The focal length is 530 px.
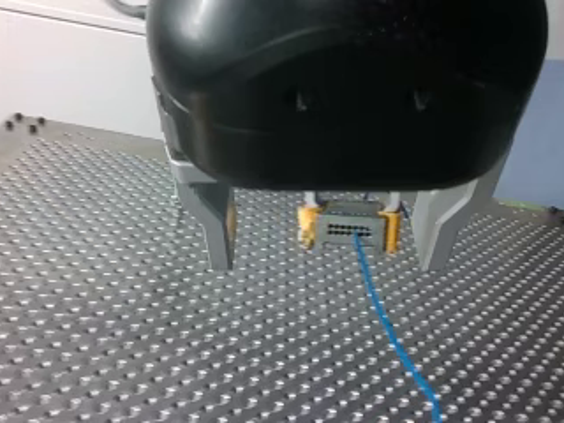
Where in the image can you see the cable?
(386, 325)

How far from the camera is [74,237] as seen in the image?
0.53m

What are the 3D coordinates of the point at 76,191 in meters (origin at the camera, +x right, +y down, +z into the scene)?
(-0.229, -0.023, 0.602)

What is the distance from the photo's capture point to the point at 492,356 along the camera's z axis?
488 millimetres

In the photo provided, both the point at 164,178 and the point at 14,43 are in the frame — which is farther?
the point at 14,43

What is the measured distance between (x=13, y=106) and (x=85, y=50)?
22.5 centimetres

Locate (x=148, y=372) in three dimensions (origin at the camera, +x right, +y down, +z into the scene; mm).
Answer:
(-99, 121, 400)

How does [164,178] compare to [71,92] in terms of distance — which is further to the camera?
[71,92]

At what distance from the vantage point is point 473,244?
670mm

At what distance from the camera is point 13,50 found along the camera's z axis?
1.17m

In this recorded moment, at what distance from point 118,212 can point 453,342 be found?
0.37 m

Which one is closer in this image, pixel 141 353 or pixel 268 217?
pixel 141 353

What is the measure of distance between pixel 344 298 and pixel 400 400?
0.400 feet

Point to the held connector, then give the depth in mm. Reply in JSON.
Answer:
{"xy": [348, 231], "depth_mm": 343}

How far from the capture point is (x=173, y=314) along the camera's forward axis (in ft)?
1.50

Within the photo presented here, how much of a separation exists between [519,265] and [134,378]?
470mm

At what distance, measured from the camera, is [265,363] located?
16.86 inches

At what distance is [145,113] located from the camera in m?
1.25

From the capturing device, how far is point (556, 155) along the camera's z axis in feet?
3.44
